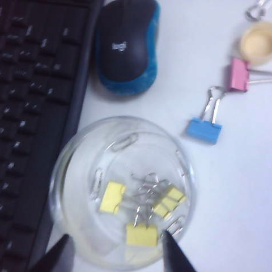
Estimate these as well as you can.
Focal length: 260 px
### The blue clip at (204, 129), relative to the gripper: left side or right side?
Right

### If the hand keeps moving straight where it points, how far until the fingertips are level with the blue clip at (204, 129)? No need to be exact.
About 13cm

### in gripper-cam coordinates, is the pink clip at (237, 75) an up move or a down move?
Up

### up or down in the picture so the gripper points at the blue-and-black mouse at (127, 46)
Up

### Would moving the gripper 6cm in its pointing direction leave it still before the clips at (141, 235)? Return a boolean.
True

